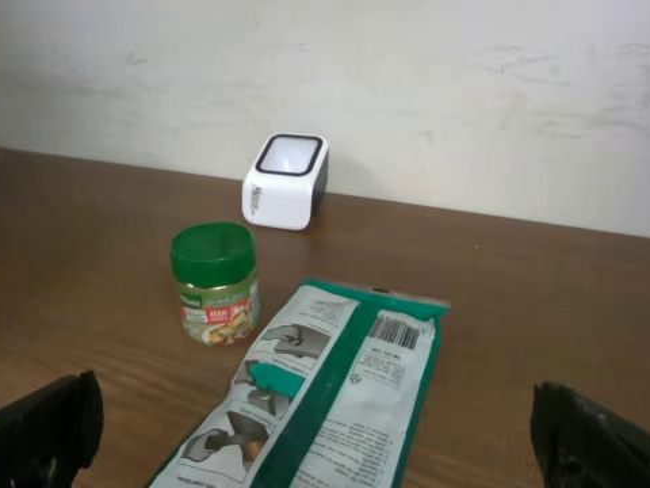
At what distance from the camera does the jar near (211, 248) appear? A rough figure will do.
Around 34 cm
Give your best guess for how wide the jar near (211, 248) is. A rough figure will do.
Around 6 cm
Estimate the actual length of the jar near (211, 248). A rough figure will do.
Around 10 cm
